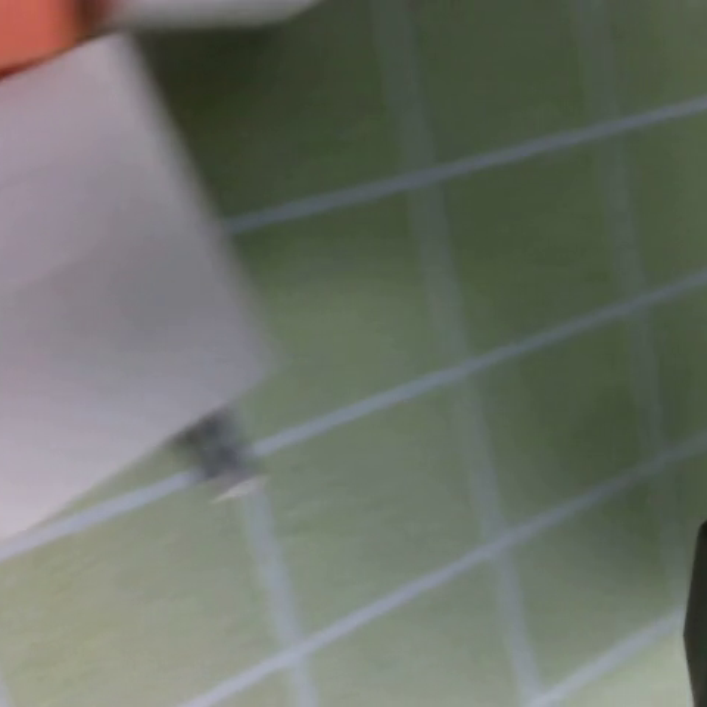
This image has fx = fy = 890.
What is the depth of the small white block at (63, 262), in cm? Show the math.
Real size ≈ 5.4 cm
Opposite edges: (6, 80), (127, 464)
Size in pixels = √((127 - 6)² + (464 - 80)²) = 403 px
Distance = focal length × real size / size in pixels = 890 × 5.4 / 403 = 11.9 cm
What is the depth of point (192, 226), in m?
0.133
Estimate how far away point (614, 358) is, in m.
0.212
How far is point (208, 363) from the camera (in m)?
0.135
